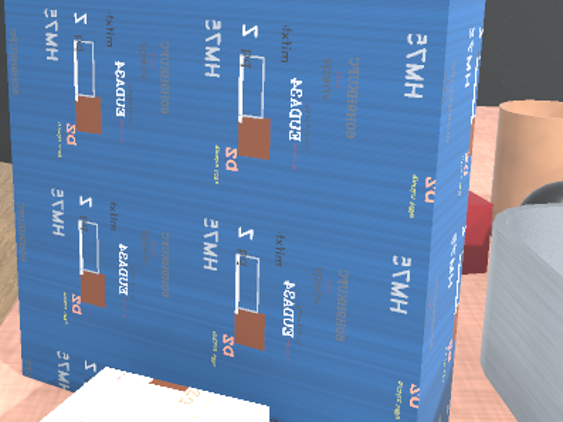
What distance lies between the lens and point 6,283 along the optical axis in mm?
2551

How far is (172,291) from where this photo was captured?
360 millimetres

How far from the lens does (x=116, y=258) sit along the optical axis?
1.212ft

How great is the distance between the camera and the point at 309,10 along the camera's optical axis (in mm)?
299

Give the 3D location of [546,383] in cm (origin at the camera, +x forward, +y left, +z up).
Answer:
(36.6, -11.0, -7.1)

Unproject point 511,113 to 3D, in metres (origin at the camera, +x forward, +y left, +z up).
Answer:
(0.601, -0.161, 0.069)

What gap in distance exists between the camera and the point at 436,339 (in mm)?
333

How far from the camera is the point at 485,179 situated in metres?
0.793

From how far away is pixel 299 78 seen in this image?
0.308 m

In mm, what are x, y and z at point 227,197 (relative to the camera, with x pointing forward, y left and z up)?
(336, 21, 5)

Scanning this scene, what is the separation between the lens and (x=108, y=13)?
337 millimetres

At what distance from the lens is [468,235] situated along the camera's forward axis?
1.828 feet
